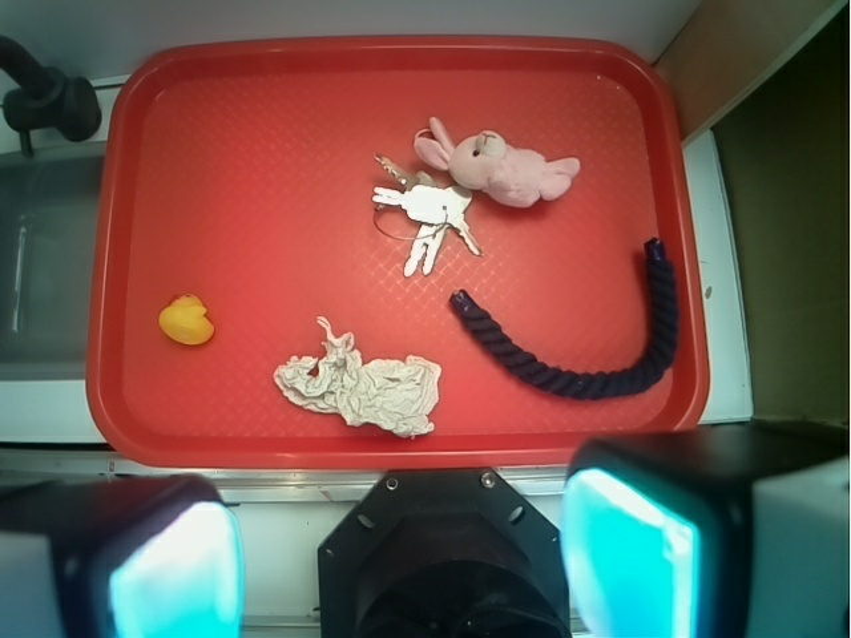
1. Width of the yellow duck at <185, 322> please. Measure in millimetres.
about 29 millimetres
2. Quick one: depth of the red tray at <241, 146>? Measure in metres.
about 0.301 metres
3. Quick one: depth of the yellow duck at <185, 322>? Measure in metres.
about 0.271 metres
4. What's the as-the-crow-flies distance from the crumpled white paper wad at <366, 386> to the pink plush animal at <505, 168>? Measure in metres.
about 0.158 metres
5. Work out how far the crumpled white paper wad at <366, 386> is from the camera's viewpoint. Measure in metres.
about 0.266 metres
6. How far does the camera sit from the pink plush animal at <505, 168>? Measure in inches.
about 10.5 inches
